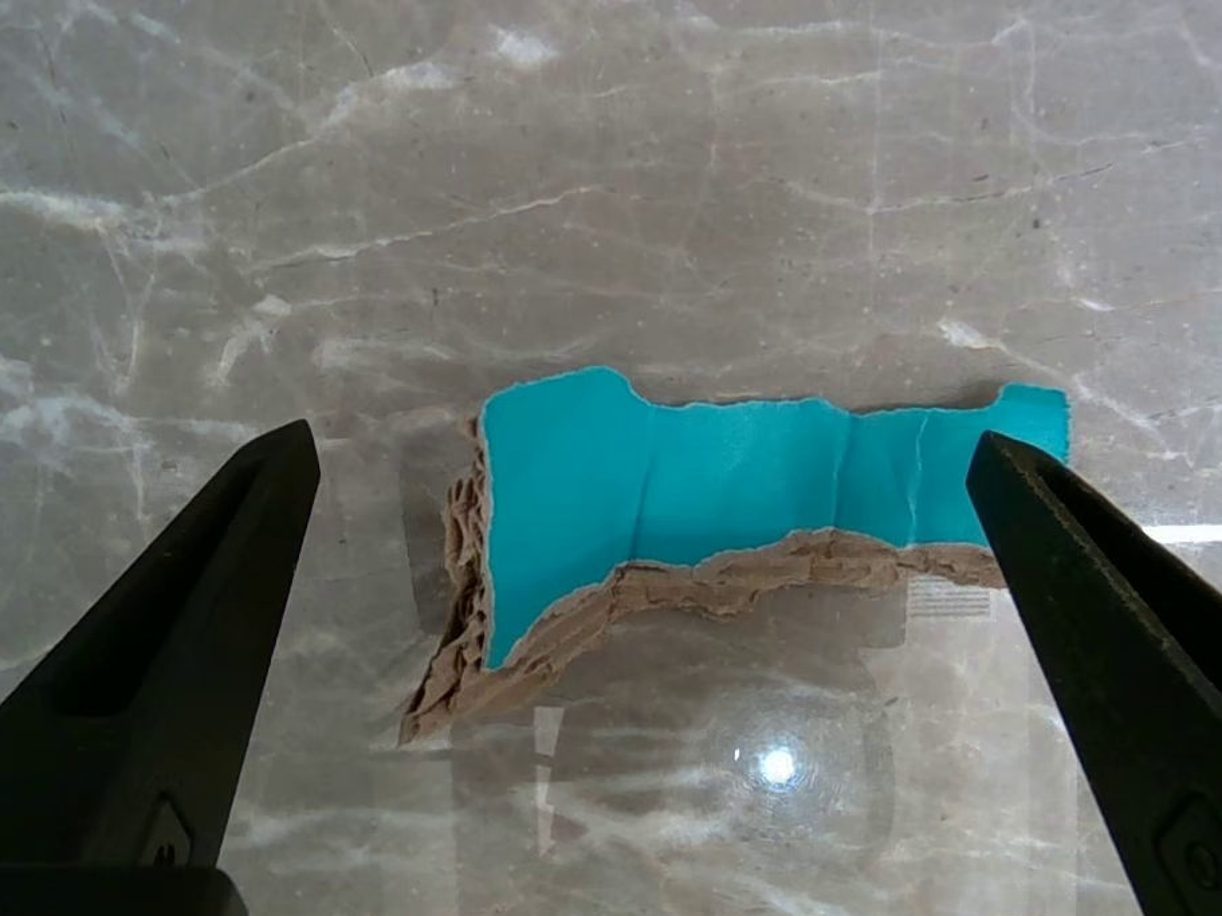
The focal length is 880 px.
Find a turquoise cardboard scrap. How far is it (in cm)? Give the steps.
Pixel: (704, 475)
Edge pixels: (445, 568), (1069, 405)
Apparent size = sqrt((1069 - 445)**2 + (568 - 405)**2) = 645 px
Physical size ~ 10.5 cm
Distance = focal length * physical size / apparent size = 880 * 10.5 / 645 = 14.3 cm
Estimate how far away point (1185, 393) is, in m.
0.14
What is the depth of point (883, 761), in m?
0.14
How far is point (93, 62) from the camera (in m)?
0.14
